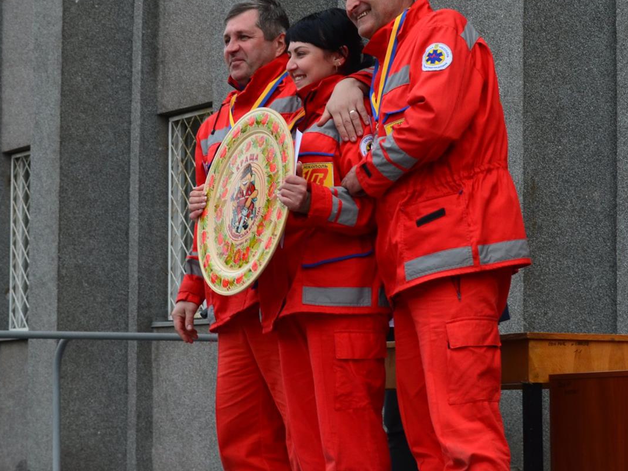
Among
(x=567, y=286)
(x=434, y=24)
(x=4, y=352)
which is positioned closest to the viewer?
(x=434, y=24)

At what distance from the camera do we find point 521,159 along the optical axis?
433 inches

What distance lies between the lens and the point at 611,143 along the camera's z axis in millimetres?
11204

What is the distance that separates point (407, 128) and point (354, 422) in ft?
3.33

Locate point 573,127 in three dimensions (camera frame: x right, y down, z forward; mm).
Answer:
(1701, -708, 11116)

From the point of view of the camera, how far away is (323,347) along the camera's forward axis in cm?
561

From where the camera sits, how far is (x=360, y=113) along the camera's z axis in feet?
18.8

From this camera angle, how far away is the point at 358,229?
5.61m

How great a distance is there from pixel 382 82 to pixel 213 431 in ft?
31.5

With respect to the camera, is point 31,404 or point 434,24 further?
point 31,404

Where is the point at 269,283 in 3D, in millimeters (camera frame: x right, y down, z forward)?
(-152, 166, 5853)

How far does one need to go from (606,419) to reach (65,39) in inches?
458

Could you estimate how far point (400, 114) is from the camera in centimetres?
541

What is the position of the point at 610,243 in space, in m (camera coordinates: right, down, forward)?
(1.95, 0.06, 11.16)

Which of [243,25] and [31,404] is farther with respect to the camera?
[31,404]

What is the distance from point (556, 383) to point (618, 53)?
6024 mm

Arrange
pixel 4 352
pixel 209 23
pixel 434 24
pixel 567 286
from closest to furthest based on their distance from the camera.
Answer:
pixel 434 24
pixel 567 286
pixel 209 23
pixel 4 352

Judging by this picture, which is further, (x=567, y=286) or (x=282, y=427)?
(x=567, y=286)

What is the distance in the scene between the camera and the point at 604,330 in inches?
436

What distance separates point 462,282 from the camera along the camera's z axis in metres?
5.24

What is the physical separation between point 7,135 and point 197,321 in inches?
168

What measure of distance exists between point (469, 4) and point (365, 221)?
6235 mm

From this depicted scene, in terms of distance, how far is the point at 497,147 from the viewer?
5.41 m
